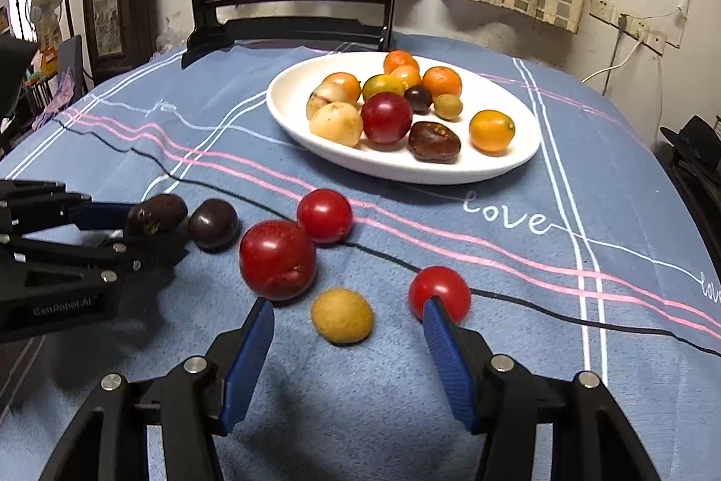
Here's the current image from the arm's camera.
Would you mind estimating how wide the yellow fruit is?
The yellow fruit: about 2.6 centimeters.
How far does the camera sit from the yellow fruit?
It's about 12.8 centimeters away.
